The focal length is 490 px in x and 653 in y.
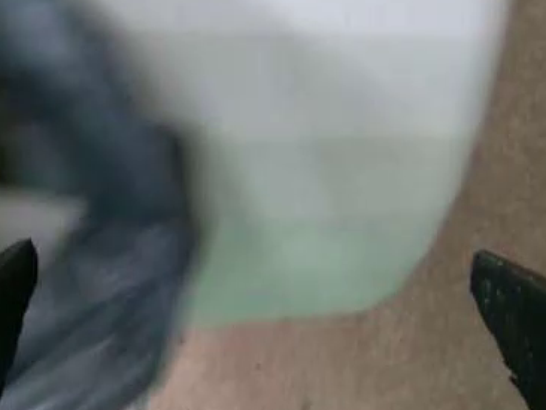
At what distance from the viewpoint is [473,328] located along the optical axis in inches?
16.16

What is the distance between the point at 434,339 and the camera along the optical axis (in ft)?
1.423

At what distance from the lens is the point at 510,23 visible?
17.54 inches

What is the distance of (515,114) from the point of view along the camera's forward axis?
16.71 inches

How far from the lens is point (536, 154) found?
40.5cm

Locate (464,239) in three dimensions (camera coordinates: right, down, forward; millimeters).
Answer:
(157, 22, 434)

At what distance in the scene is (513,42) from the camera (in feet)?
1.441

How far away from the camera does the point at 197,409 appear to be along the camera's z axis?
2.252ft

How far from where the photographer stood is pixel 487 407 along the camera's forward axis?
0.389m

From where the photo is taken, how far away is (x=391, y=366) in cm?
45.9
